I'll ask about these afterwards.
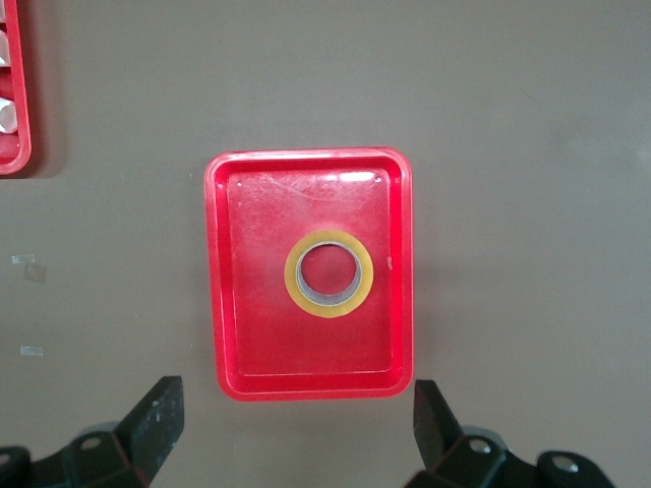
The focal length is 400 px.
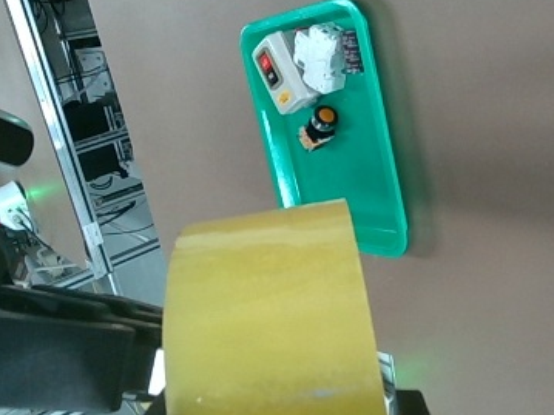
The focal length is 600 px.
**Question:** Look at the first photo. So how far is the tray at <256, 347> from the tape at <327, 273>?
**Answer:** 14.8cm.

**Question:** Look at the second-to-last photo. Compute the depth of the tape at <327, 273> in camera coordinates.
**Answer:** 54.7cm.

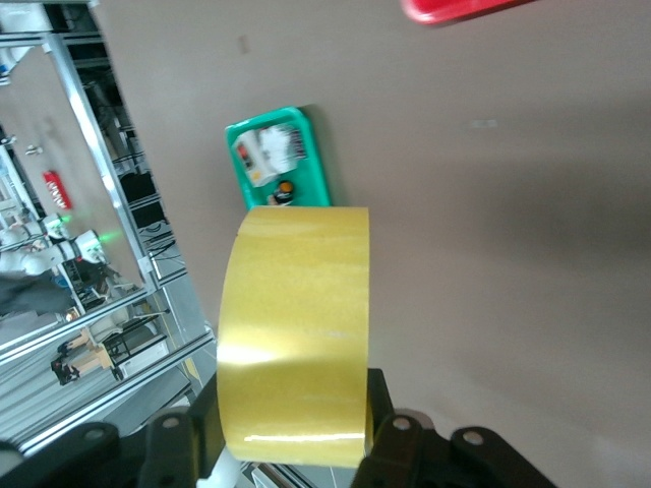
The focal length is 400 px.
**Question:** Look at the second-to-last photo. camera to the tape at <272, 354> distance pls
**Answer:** 16.2cm.

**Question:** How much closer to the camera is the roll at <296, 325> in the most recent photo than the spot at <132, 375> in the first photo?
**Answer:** 42.7cm.

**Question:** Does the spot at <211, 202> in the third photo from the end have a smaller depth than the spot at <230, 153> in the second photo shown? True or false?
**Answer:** True.

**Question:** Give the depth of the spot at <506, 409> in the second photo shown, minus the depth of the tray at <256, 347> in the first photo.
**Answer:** 19.0cm.

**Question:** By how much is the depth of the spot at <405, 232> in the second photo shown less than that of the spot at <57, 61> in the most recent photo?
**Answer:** 90.5cm.

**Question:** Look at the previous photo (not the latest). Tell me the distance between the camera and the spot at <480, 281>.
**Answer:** 71.0cm.

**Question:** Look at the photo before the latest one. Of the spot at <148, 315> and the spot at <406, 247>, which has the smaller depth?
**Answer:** The spot at <148, 315>.

